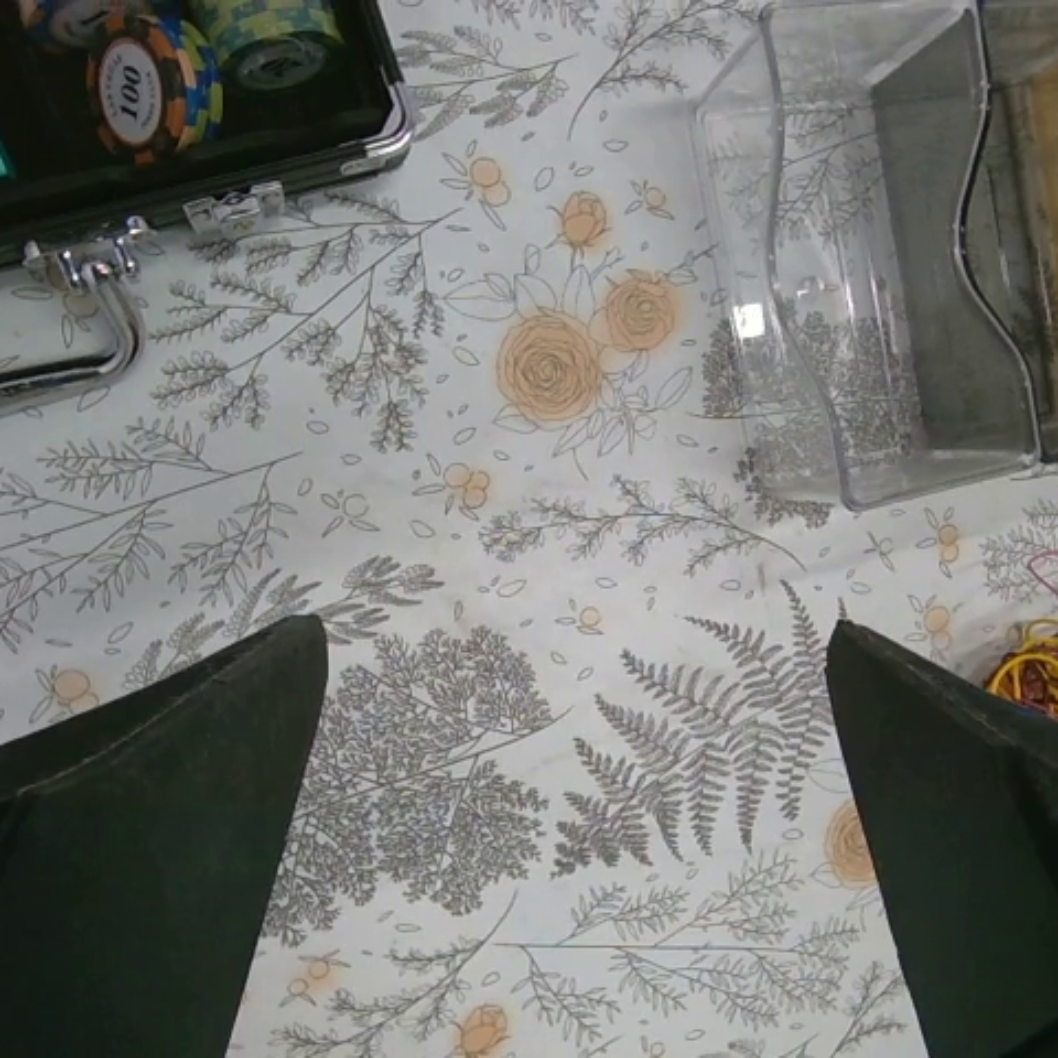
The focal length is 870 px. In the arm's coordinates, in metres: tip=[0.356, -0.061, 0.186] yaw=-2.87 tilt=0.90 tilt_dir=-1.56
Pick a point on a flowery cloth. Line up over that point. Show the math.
Flowery cloth: at (428, 413)
Going straight down, the gripper lands at: (437, 578)
Error right in the picture ≈ -0.004 m
Error up in the picture ≈ 0.058 m
Picture right, in the arm's axes = (cos(yaw), sin(yaw)) = (cos(-2.87), sin(-2.87)) = (-0.963, -0.268)
Picture up, in the arm's axes = (-sin(yaw), cos(yaw)) = (0.268, -0.963)
Move = error right × picture right + error up × picture up = -0.004 × (-0.963, -0.268) + 0.058 × (0.268, -0.963) = (0.019, -0.055) m
Goal = tip + move = (0.356, -0.061) + (0.019, -0.055) = (0.375, -0.116) m
Length of the move = √(0.019² + (-0.055)²) = 0.058 m
Lined up already (within 0.02 m)? 0.058 ≥ 0.02, so no
